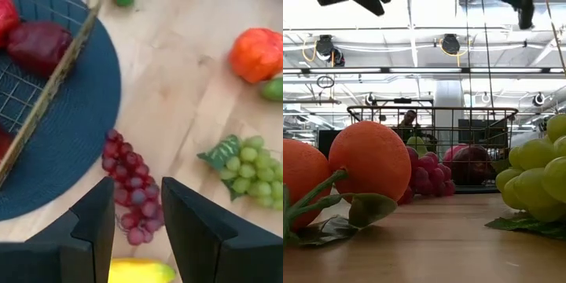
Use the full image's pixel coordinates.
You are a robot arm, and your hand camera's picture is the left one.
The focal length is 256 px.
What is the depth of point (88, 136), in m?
0.343
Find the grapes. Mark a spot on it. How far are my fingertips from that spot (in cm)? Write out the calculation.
Where the fingertips would meet: pixel (138, 188), depth ~ 11.0 cm
Grapes: pixel (132, 189), depth ~ 28.8 cm
Forward = object depth - fingertip depth = 28.8 - 11.0 = 17.8 cm
Right of the fingertips ~ 1.0 cm
Down from the fingertips ~ 3.3 cm
Total distance = sqrt(forward**2 + right**2 + down**2) = sqrt(17.8**2 + 1.0**2 + 3.3**2) = 18.1 cm
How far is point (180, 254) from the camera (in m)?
0.084
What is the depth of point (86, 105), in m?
0.353
